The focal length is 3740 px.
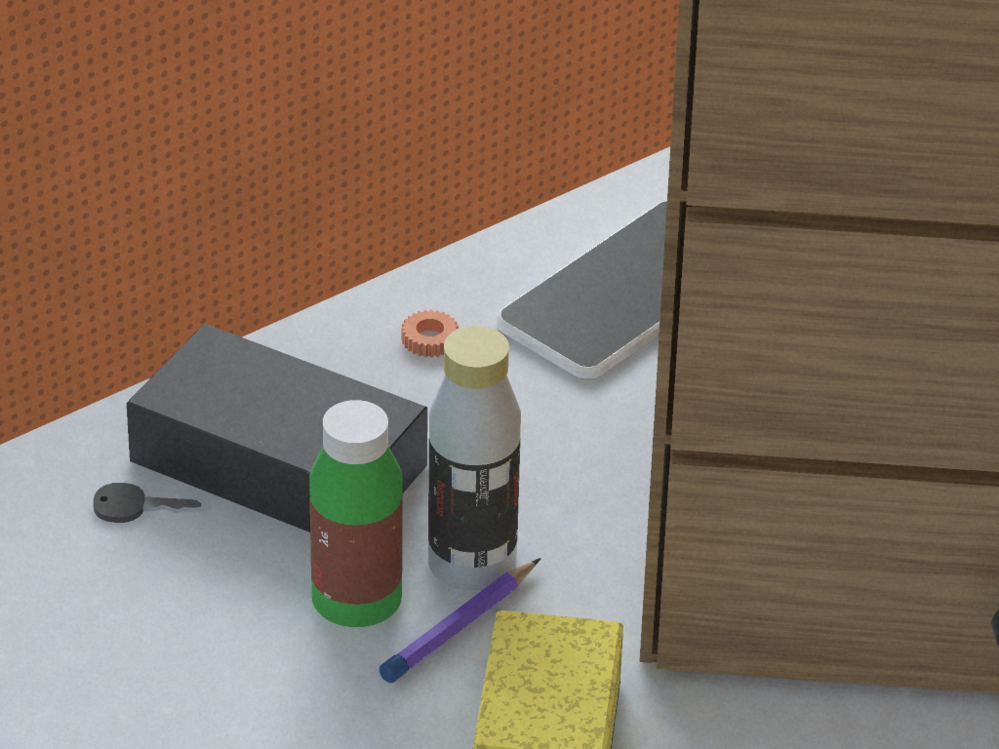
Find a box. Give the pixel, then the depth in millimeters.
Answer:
[254, 422], 1817 millimeters

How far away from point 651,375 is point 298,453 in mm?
210

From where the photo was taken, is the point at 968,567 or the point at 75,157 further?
the point at 75,157

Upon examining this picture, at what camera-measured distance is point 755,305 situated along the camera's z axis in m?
1.595

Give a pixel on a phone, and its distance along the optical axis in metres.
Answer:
(596, 301), 1.944 metres

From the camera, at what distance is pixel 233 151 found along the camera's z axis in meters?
2.382

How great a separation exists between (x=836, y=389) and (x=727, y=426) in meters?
0.052

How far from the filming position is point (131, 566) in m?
1.796

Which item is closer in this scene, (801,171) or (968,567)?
(801,171)

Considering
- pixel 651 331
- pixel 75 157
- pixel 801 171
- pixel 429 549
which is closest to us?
pixel 801 171

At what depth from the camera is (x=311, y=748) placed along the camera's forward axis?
1.705 meters

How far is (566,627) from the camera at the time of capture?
1712mm

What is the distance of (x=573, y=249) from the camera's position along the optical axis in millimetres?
1991

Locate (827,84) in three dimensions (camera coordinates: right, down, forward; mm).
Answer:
(133, -118, 1518)

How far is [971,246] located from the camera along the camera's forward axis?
61.60 inches

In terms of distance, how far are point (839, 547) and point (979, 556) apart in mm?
62

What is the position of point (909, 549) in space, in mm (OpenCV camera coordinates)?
(184, 79, 1677)

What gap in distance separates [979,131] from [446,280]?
0.498m

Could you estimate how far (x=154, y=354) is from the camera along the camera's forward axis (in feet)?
8.000
